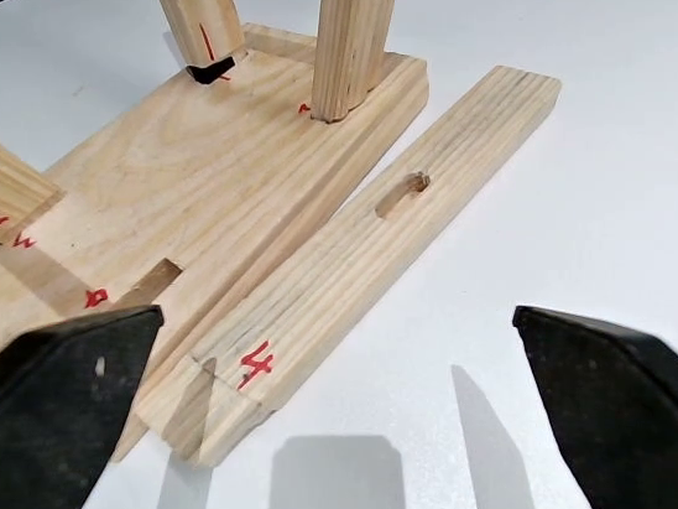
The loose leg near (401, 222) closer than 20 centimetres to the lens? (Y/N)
Y
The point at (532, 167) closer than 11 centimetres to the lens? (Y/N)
N
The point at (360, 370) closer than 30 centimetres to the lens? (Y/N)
Y
